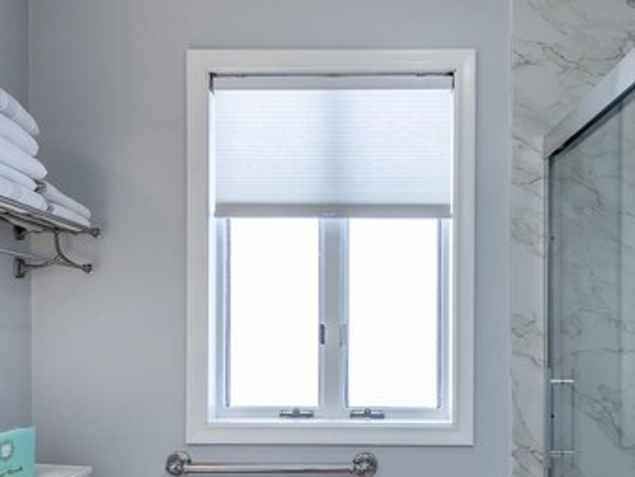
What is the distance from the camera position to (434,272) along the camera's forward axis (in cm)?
216

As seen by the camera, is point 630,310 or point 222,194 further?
point 222,194

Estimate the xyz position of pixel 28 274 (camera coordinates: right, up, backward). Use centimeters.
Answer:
(-83, -11, -216)

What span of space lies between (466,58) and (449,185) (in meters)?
0.36

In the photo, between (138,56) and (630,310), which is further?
(138,56)

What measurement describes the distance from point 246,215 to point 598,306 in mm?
1031

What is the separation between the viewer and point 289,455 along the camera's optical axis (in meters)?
2.07

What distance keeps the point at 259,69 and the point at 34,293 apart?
0.93m

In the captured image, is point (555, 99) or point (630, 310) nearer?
point (630, 310)

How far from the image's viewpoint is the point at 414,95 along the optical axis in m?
2.15

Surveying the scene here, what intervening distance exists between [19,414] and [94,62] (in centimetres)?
104

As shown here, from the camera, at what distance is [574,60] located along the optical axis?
2115mm

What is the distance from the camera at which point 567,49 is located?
2.12m

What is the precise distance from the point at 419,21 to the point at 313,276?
0.80 m

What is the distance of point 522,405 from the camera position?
2.04 m

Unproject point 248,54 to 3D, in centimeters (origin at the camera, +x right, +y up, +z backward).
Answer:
(-19, 52, -216)

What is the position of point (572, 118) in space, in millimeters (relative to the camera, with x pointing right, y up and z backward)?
(646, 302, -1826)

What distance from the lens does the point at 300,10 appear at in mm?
2178

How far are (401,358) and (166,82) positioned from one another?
42.1 inches

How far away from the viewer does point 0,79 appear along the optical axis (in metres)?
2.07

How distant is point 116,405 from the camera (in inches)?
84.0
